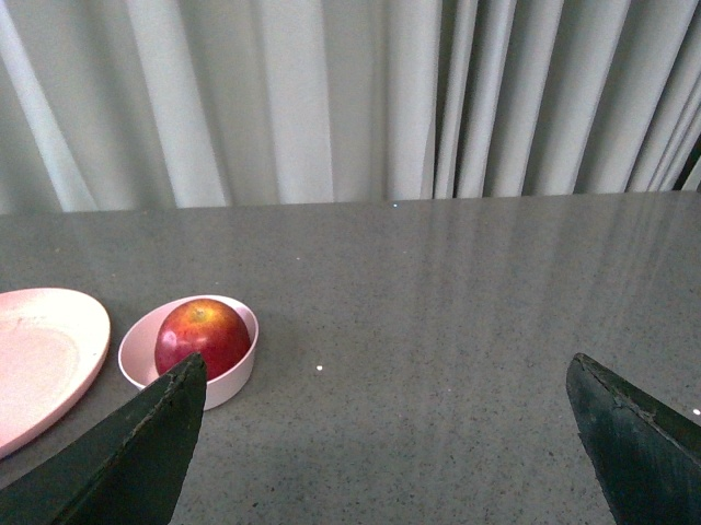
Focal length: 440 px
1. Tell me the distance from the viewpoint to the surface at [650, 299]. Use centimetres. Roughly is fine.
Roughly 50 cm.
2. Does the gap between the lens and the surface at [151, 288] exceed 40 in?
Nope.
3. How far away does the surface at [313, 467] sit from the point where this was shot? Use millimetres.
Somewhere near 327 mm.
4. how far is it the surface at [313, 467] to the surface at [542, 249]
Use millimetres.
Approximately 434 mm.
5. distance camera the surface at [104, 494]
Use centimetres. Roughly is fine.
Estimated at 7 cm.
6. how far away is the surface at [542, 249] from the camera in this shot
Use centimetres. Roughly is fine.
About 60 cm from the camera.
